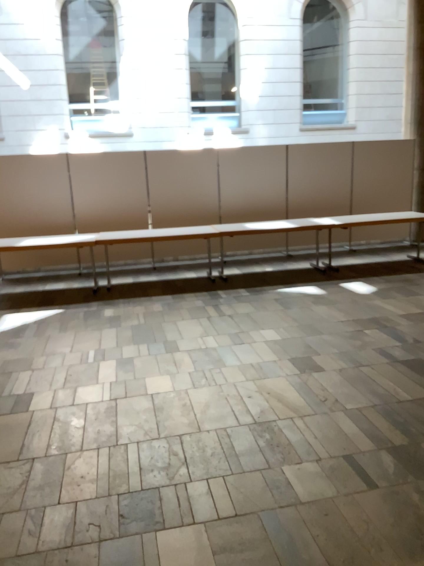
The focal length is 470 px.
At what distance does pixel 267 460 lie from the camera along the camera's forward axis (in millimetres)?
2580

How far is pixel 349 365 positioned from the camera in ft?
12.3

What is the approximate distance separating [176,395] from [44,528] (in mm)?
1352

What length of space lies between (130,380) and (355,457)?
179 centimetres

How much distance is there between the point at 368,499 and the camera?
224 centimetres

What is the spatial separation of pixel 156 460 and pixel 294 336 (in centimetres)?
215

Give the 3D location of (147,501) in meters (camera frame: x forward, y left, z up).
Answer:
(2.29, 0.30, -1.09)

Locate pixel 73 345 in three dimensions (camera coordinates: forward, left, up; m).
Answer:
(4.48, 1.30, -0.64)

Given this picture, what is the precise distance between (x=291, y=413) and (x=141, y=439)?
964mm

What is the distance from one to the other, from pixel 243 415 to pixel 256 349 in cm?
116

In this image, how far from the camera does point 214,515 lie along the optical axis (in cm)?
219

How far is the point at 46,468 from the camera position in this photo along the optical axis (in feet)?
8.52

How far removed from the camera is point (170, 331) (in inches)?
186

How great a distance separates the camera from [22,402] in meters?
3.38

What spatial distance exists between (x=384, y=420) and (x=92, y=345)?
2.68 m

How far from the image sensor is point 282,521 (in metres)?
2.12

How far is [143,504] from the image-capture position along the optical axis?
2.28 metres

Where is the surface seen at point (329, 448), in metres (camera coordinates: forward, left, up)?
(2.65, -0.66, -0.96)
